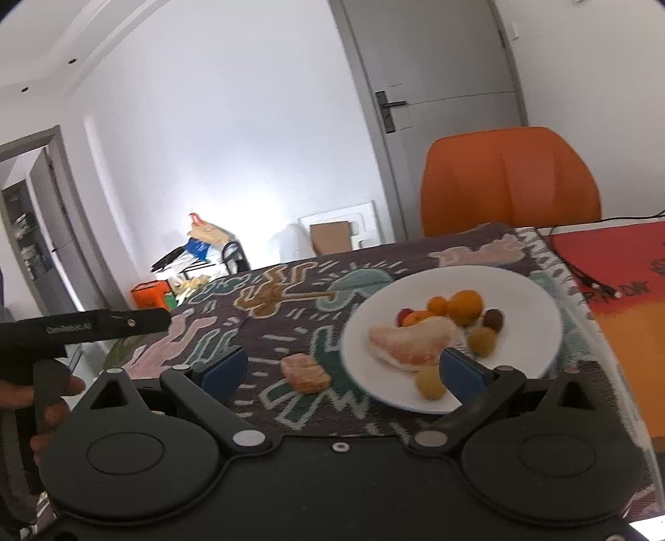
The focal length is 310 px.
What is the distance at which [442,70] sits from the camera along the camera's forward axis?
4.293 feet

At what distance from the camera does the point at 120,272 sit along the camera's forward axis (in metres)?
2.316

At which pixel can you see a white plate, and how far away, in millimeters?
(536, 300), 258 millimeters

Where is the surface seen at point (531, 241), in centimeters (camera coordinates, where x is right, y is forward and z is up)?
(29.5, 41.4, 5.0)

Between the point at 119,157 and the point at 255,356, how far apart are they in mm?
2521

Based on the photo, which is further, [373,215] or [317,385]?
[373,215]

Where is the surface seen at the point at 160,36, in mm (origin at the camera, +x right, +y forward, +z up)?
(-1277, 1409, 1677)

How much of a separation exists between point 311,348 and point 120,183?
259.4cm

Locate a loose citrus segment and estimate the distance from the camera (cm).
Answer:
(306, 373), 29.5 cm

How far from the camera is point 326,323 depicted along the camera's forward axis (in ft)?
1.284

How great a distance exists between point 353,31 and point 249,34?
627 mm

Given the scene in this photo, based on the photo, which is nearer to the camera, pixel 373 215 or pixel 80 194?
pixel 373 215

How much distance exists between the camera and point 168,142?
1799mm

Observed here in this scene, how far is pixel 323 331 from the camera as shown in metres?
0.373

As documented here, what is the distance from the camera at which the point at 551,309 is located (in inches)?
9.18

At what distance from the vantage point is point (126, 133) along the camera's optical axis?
5.911ft

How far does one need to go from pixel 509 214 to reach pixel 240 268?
5.635 feet

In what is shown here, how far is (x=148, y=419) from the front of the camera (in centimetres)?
5.5

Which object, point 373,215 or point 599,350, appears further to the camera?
point 373,215
